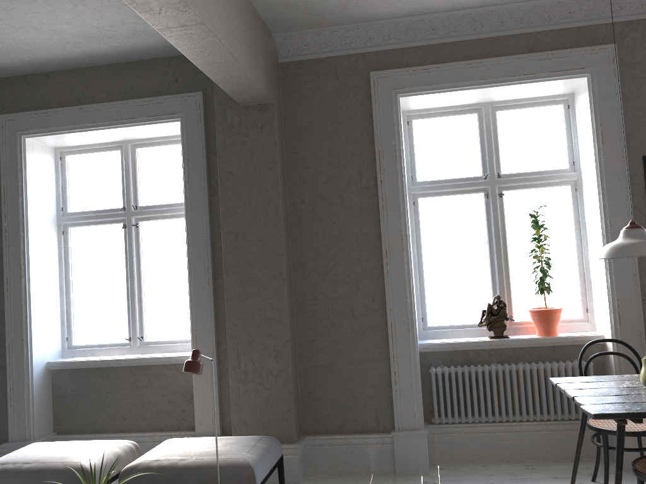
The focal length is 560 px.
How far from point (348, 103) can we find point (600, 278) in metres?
2.26

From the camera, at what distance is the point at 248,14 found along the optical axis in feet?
11.8

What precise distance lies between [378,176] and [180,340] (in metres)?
2.20

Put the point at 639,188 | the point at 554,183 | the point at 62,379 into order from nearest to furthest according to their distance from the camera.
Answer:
the point at 639,188
the point at 554,183
the point at 62,379

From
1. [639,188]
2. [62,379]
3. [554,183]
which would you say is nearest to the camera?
[639,188]

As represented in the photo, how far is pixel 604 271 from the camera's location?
156 inches

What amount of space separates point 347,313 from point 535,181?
181cm

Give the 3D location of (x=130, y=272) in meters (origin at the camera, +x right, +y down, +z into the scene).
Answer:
(-1.86, 0.26, 4.82)

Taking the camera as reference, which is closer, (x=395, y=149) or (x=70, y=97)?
(x=395, y=149)

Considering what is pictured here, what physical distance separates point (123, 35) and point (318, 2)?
1.46 m

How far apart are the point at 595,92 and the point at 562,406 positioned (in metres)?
2.28

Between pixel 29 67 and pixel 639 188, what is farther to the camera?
pixel 29 67

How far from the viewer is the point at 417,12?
3998 millimetres

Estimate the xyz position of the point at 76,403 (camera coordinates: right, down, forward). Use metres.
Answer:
(-2.26, 1.35, 4.66)

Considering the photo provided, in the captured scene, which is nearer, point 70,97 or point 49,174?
point 70,97

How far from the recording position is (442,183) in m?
4.52

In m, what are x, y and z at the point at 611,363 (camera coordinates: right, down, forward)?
(1.87, 0.86, 3.95)

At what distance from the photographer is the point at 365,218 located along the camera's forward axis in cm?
419

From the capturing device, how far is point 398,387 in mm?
4066

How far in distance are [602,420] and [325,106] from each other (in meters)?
2.90

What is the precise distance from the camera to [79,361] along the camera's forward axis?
462 cm

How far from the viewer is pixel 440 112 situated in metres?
4.55

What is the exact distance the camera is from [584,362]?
4.04 metres
